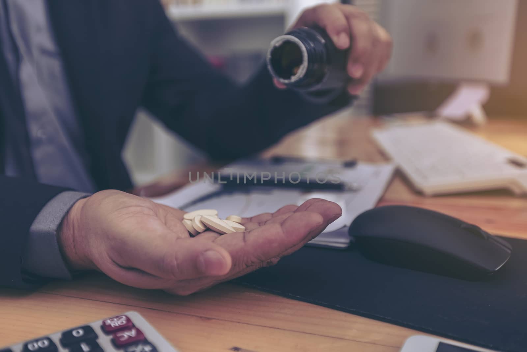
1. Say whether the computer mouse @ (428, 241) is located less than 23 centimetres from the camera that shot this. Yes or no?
no
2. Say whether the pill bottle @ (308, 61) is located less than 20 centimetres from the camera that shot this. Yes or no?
no
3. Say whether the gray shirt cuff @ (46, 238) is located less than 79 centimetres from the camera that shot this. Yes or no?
yes
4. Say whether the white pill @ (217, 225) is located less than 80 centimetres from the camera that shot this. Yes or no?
yes
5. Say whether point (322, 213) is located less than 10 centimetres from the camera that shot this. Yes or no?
no
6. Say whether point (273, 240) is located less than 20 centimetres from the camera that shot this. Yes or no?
no
